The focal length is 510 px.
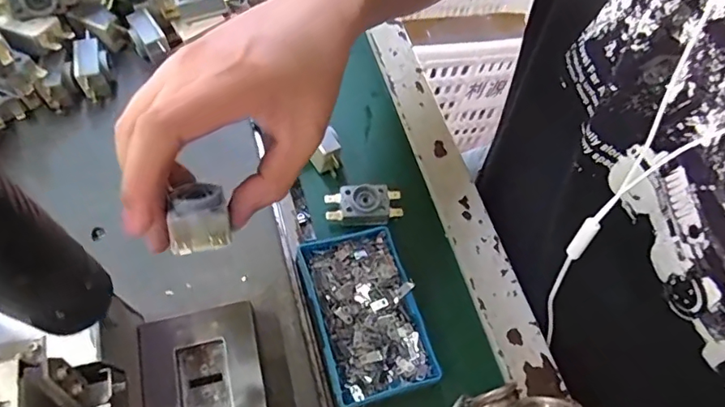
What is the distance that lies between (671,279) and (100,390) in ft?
0.972

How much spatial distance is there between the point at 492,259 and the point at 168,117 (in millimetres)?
278

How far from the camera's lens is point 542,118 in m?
0.358

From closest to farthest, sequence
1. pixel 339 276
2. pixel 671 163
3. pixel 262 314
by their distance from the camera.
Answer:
pixel 671 163
pixel 262 314
pixel 339 276

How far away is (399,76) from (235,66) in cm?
28.3

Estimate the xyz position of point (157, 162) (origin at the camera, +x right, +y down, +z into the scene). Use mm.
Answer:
(-79, -16, 196)

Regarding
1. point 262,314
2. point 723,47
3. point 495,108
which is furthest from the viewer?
point 495,108

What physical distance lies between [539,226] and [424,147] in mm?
120

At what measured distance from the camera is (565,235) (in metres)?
0.350

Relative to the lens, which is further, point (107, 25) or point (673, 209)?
point (107, 25)

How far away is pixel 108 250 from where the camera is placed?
355 mm

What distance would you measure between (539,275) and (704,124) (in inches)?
6.58

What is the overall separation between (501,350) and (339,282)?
126mm

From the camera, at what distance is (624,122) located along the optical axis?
0.280 meters

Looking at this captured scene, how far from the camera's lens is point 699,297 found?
25.3cm

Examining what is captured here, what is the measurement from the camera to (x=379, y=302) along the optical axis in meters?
0.359

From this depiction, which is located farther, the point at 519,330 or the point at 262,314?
the point at 519,330

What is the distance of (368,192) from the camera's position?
0.394m

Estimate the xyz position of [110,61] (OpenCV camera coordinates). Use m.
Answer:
(-0.199, -0.112, 0.400)

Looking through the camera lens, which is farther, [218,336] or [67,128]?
[67,128]

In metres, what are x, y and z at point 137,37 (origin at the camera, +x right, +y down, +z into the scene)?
(-0.179, -0.132, 0.403)

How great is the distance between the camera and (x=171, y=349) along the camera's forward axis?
11.70 inches

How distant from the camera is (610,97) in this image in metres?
0.276
